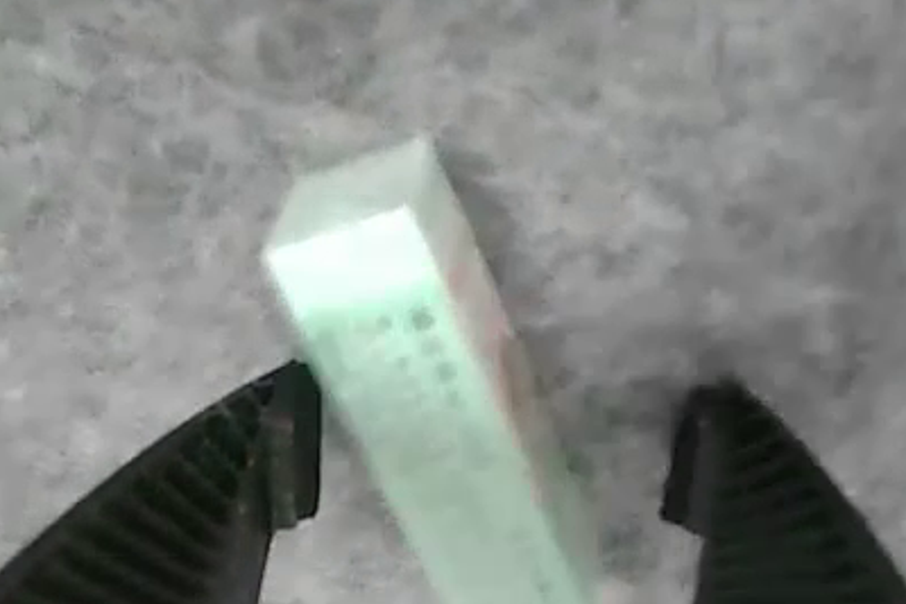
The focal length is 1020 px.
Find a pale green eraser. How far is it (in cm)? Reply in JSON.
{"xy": [442, 412], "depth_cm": 10.7}
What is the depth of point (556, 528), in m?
0.116
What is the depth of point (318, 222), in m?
0.101
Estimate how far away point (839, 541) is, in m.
0.094
